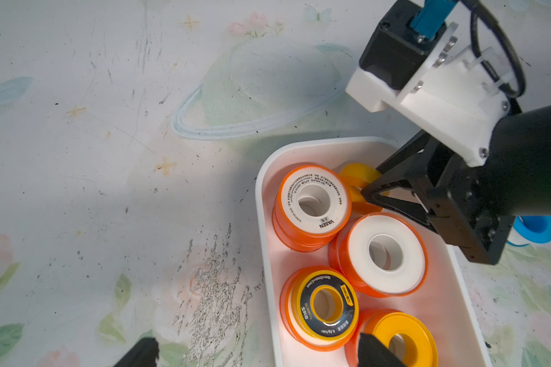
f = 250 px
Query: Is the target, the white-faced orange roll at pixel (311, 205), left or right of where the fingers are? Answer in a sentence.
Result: In this image, the white-faced orange roll at pixel (311, 205) sits on the gripper's right.
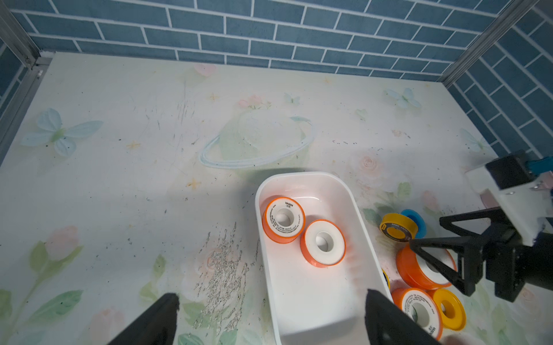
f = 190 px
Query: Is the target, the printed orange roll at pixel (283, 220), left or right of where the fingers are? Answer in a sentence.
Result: In this image, the printed orange roll at pixel (283, 220) sits on the gripper's right.
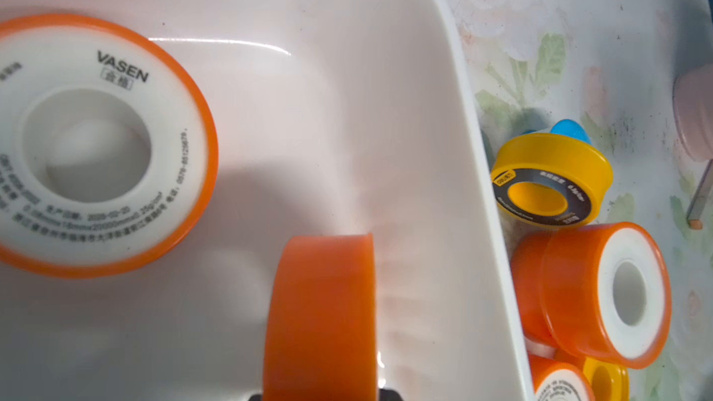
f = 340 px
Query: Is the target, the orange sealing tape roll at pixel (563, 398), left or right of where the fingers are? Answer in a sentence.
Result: In this image, the orange sealing tape roll at pixel (563, 398) sits on the gripper's right.
